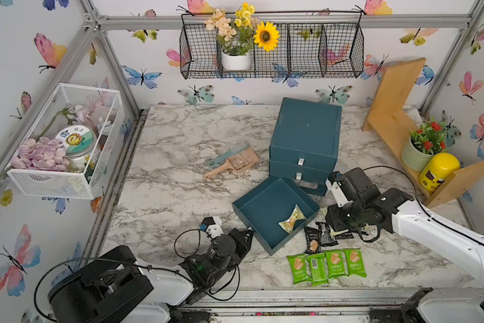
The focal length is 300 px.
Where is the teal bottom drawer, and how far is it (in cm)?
(264, 209), 95.0 cm
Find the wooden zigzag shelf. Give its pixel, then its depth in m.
(387, 122), 1.104 m
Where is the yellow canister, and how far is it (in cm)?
(440, 167), 84.3 cm
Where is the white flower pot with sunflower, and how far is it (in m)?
(238, 35), 0.878 m
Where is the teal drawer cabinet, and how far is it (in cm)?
(304, 143), 83.9 cm
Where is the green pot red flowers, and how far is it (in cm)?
(428, 139), 88.3 cm
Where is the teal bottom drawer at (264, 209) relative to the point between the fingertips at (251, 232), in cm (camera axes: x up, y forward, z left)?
5.3, 6.7, -3.8
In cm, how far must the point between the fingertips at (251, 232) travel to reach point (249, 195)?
11.2
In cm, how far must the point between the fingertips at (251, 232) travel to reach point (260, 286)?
14.4
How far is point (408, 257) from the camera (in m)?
0.867
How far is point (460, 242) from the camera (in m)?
0.484
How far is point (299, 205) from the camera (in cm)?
94.8
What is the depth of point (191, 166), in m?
1.064
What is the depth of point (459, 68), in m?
1.061
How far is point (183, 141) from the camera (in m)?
1.128
